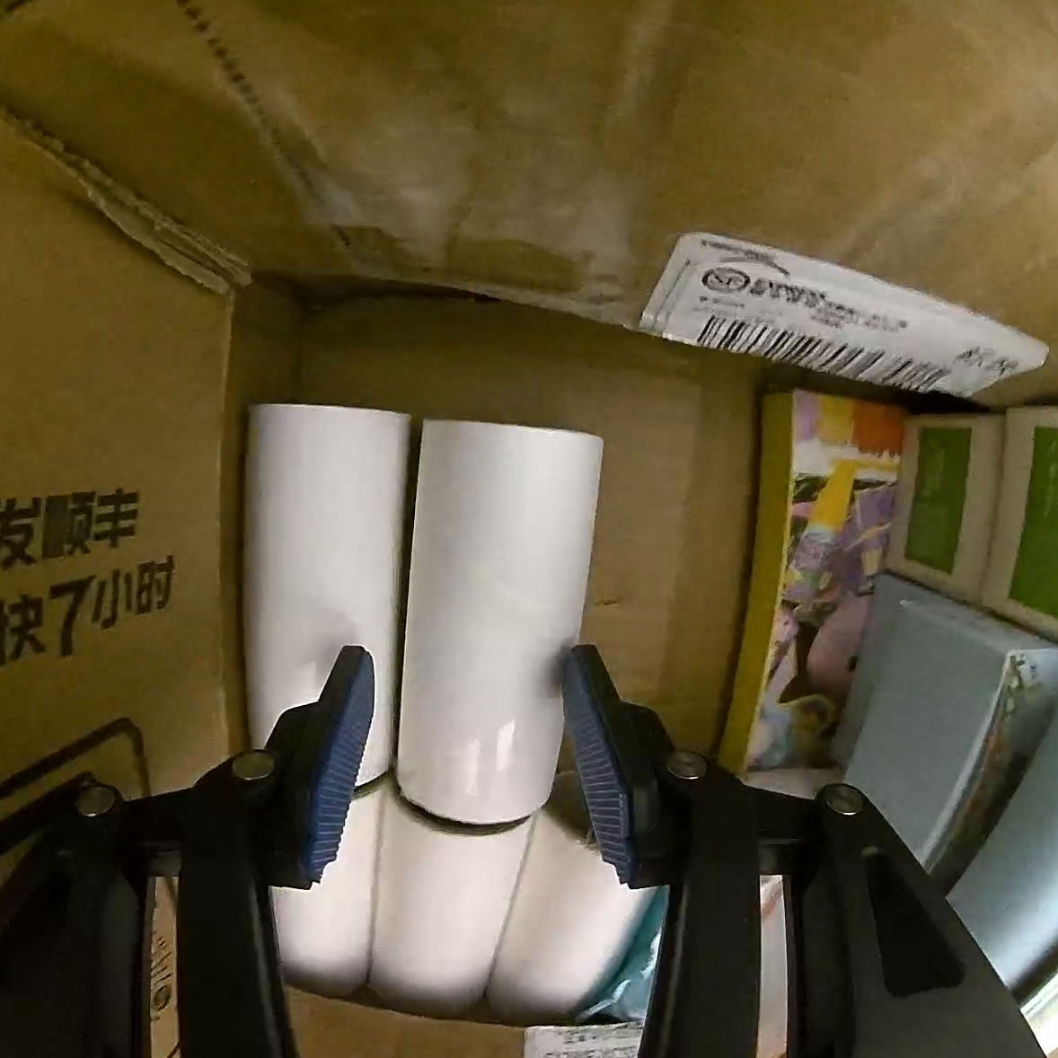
If the camera were pointing due south, would the colourful booklet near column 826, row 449 be west or east of the white roll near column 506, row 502?
west
Suppose a sheet of paper hides the photo's right half. Would most of the colourful booklet be hidden?
yes
